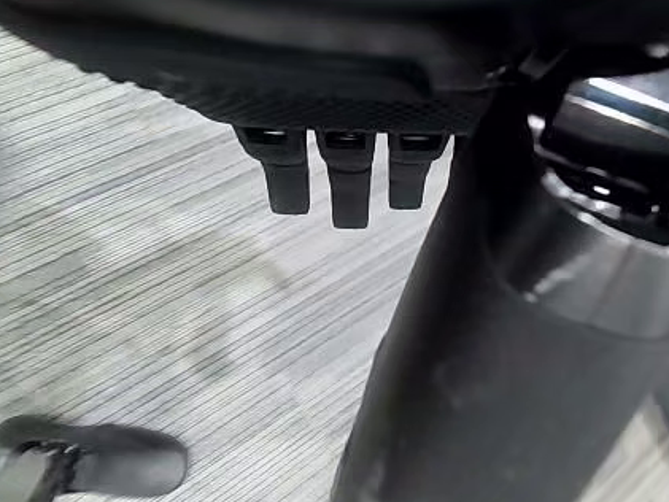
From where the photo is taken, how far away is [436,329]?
0.240 feet

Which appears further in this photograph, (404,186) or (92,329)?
(92,329)

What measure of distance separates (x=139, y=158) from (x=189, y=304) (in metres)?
0.18

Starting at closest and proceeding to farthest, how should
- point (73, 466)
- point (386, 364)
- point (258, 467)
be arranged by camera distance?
1. point (386, 364)
2. point (73, 466)
3. point (258, 467)

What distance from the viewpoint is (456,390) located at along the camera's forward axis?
0.238 ft

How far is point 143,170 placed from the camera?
0.61 meters

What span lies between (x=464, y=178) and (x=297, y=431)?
635 millimetres

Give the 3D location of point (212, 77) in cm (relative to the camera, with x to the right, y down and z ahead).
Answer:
(-1.7, -2.4, 6.8)

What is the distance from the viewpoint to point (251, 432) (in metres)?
0.64

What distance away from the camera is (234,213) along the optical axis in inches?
25.08

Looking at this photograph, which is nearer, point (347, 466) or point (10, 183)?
point (347, 466)

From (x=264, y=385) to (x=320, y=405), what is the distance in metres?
0.08

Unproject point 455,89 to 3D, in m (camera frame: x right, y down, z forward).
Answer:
(0.018, -0.023, 0.067)

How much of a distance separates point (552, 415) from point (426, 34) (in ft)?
0.18

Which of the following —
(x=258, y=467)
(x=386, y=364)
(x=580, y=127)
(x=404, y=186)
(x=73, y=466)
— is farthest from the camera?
(x=258, y=467)

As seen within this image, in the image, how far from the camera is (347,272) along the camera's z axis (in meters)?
0.68

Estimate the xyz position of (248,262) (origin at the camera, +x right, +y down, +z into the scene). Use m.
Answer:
(-0.108, 0.014, 0.641)

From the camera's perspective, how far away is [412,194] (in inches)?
7.47

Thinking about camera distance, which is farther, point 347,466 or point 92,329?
point 92,329

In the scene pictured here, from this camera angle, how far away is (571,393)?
0.217 feet

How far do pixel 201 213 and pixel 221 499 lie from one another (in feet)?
1.14

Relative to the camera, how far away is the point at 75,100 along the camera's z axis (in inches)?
23.19

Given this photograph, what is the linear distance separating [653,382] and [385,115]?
62 mm
